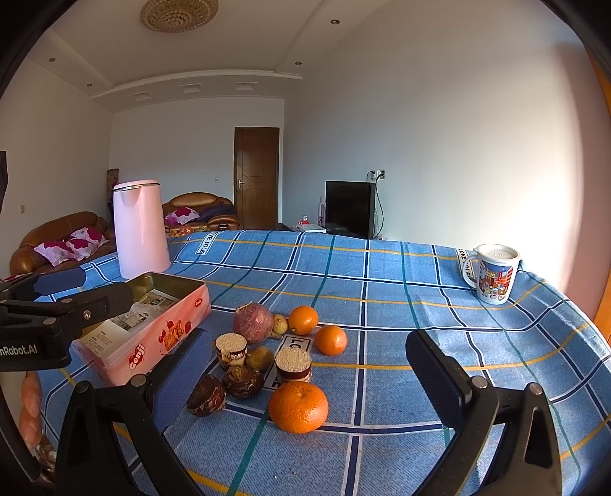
Camera-to-spot at column 202, row 365 range in inches? Reply in plain English.

The scene depth at the spot at column 202, row 365 is 3.6 inches.

Which of the spot at column 439, row 292 and the spot at column 253, row 322 is at the greater distance from the camera? Reply in plain English.

Ranking the spot at column 439, row 292 and the spot at column 253, row 322 by depth, the farther comes out as the spot at column 439, row 292.

How far is the spot at column 290, row 419 from where the picture was taken in inches? Reply in plain English.

The depth of the spot at column 290, row 419 is 5.6 inches.

How far is the spot at column 380, row 419 away from the spot at column 202, row 365 in inches? Reply in plain English.

The distance from the spot at column 380, row 419 to the spot at column 202, row 365 is 6.2 inches.

For this photo, is the spot at column 255, row 173 or the spot at column 380, row 419 closer to the camera? Reply in plain English.

Of the spot at column 255, row 173 and the spot at column 380, row 419, the lower depth value goes to the spot at column 380, row 419.

How long would a straight line from the spot at column 253, row 322 to the spot at column 255, row 173 be in inches? Reply in plain English.

Between the spot at column 253, row 322 and the spot at column 255, row 173, the distance is 176.4 inches.

